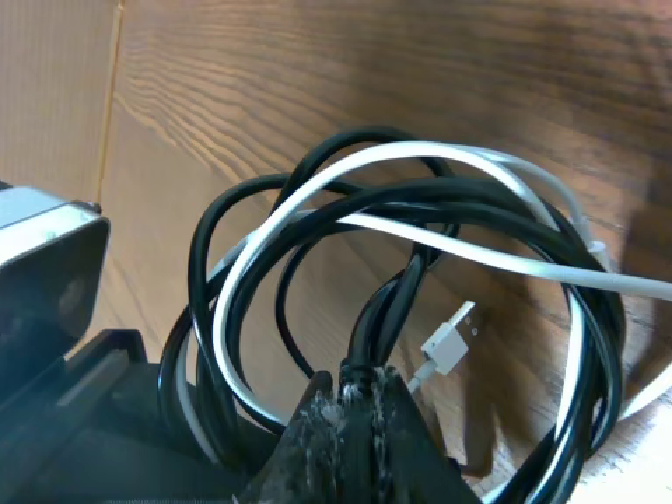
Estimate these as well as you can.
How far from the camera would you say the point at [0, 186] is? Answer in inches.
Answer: Estimated at 4.8 in.
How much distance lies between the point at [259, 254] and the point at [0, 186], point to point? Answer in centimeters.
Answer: About 7.1 cm apart.
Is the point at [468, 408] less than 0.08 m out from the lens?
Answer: Nope
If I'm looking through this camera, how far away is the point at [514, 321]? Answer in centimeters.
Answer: About 16.0 cm from the camera.
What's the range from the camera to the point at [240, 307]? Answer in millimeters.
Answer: Roughly 123 mm from the viewpoint.
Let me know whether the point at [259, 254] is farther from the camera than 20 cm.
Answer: Nope
